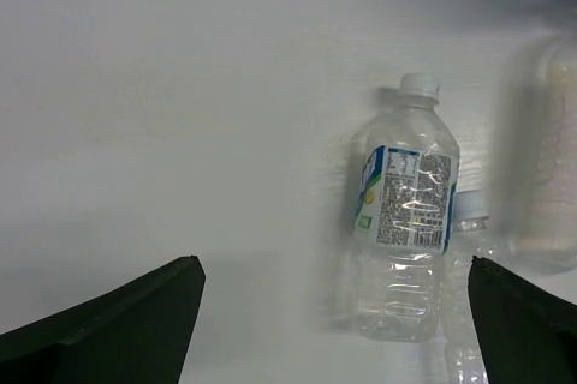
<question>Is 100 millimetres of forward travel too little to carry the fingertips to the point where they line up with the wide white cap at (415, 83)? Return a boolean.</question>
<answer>True</answer>
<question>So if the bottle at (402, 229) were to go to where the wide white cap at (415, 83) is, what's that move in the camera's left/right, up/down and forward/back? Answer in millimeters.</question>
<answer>Right by 12 millimetres, then up by 107 millimetres, then forward by 22 millimetres</answer>
